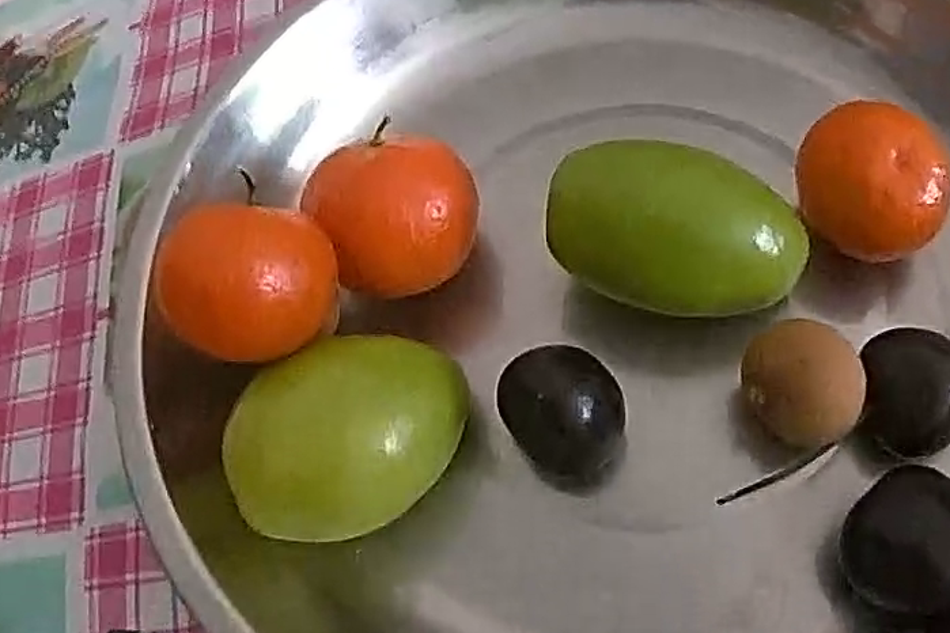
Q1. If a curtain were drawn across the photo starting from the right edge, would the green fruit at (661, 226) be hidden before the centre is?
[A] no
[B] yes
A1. B

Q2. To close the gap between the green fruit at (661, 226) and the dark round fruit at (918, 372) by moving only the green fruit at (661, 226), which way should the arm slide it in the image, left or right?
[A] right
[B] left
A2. A

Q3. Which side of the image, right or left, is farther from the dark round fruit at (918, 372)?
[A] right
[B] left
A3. B

